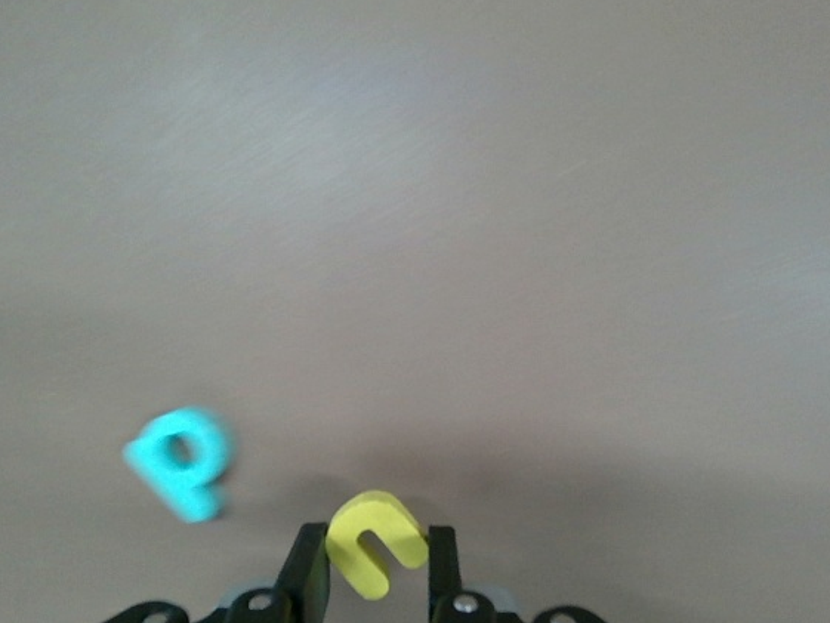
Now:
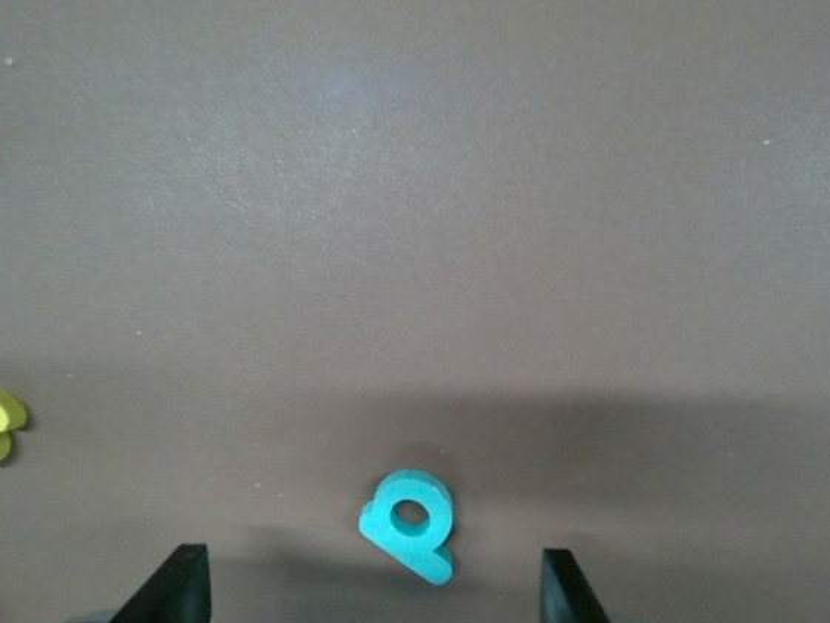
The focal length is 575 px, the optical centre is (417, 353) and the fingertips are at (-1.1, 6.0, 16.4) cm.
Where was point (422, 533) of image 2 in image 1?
[186, 469]
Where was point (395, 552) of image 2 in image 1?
[156, 483]
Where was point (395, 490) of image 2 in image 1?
[173, 423]
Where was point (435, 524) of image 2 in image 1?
[203, 464]
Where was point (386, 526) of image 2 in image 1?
[153, 455]
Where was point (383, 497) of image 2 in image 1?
[159, 428]
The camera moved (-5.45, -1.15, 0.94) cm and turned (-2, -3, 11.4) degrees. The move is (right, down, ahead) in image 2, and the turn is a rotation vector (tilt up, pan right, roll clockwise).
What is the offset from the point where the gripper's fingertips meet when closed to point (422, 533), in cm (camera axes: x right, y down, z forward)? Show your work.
In image 1: (186, 469)
Lens distortion: small
Corrected for the turn = (186, 469) rotated by (2, 3, -11.4) degrees = (246, 486)
Parallax in x = 246 - 422 = -176 px
Pixels from centre = 246 - 417 = -171 px
Depth = (focal length × move right - pixels from centre × move ahead) / parallax = (575 × (-5.45) - (-171) × 0.94) / (-176) = (-3133.75 - (-160.74)) / (-176) = -2973.01 / (-176) = 16.9 cm
Right of the camera = (x - centre x) × depth / focal length = (422 - 417) × 16.9 / 575 = 0.1 cm
Down from the camera = (y - centre y) × depth / focal length = (533 - 353) × 16.9 / 575 = 5.3 cm
From the fingertips = (right, down, depth) - fingertips = (0.1, 5.3, 16.9) - (-1.1, 6.0, 16.4) = (1.2, -0.7, 0.5) cm
Is that point where the fingertips would close? maybe
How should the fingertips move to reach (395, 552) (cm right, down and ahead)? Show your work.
In image 1: (156, 483)
Lens distortion: small
Corrected for the turn = (156, 483) rotated by (2, 3, -11.4) degrees = (221, 504)
Parallax in x = 221 - 395 = -174 px
Pixels from centre = 221 - 417 = -196 px
Depth = (focal length × move right - pixels from centre × move ahead) / parallax = (575 × (-5.45) - (-196) × 0.94) / (-174) = (-3133.75 - (-184.24)) / (-174) = -2949.51 / (-174) = 17.0 cm
Right of the camera = (x - centre x) × depth / focal length = (395 - 417) × 17.0 / 575 = -0.7 cm
Down from the camera = (y - centre y) × depth / focal length = (552 - 353) × 17.0 / 575 = 5.9 cm
From the fingertips = (right, down, depth) - fingertips = (-0.7, 5.9, 17.0) - (-1.1, 6.0, 16.4) = (0.4, -0.1, 0.6) cm
Is that point where the fingertips would close? maybe
